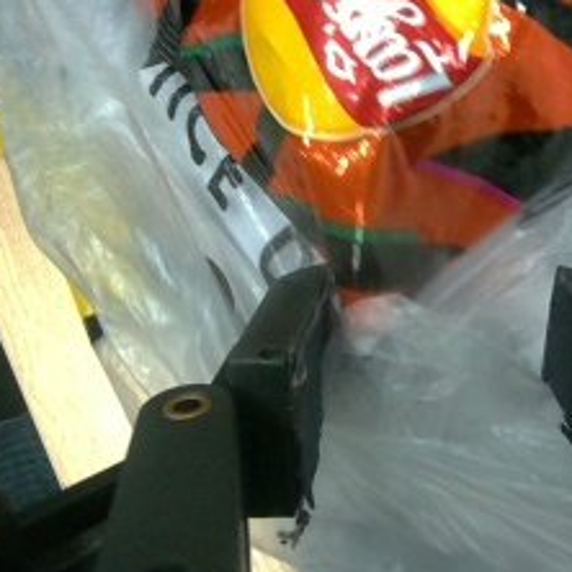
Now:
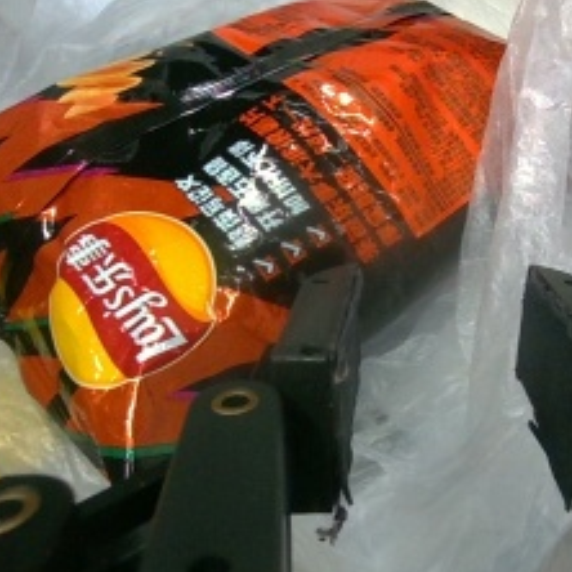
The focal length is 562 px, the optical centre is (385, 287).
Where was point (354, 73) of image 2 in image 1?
out of view
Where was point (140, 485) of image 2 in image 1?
on the gripper
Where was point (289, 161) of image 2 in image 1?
out of view
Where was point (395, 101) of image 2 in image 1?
out of view
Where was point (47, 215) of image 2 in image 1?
out of view
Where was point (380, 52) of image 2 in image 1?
out of view
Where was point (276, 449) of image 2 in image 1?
on the gripper
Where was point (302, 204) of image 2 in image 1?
out of view
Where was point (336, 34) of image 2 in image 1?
out of view
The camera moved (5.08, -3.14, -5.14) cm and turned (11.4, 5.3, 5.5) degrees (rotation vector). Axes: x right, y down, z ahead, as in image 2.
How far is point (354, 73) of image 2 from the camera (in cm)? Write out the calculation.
In image 1: out of view, so can't triangulate
Depth ≈ 17.1 cm
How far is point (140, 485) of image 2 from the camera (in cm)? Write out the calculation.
In image 1: it moves with the camera, so can't triangulate
Depth ≈ 6.3 cm
